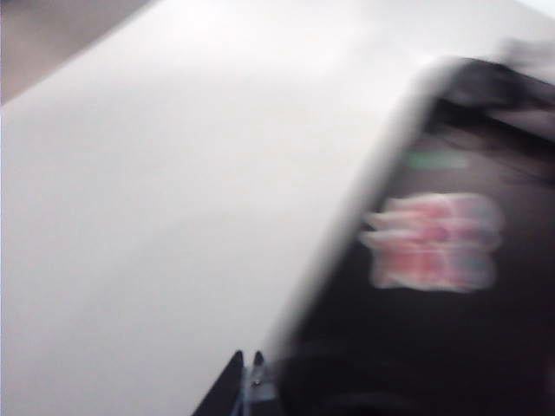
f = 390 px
For a two-finger grasp, how wide is the red-and-white sticker, in cm?
=> 5.5
